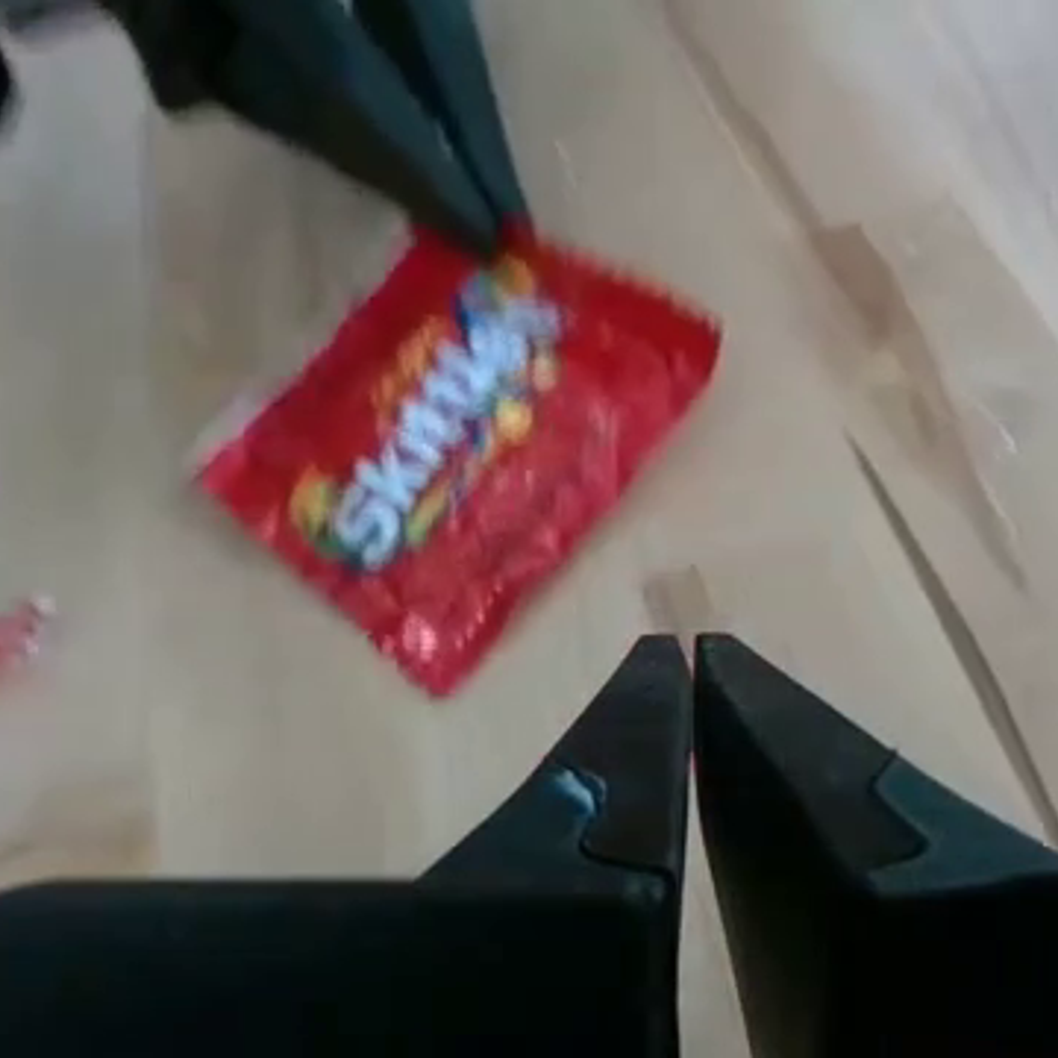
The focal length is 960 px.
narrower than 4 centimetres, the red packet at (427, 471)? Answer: no
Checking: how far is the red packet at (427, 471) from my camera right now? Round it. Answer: 17 centimetres
